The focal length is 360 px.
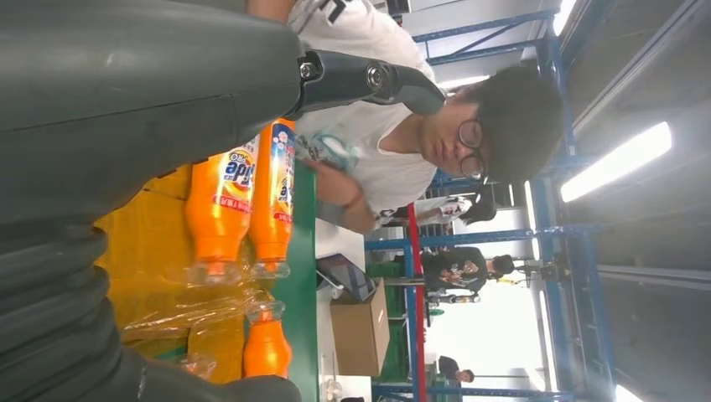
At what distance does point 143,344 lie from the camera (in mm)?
385

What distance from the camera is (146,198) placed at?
1.332ft

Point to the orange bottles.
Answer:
(220, 205)
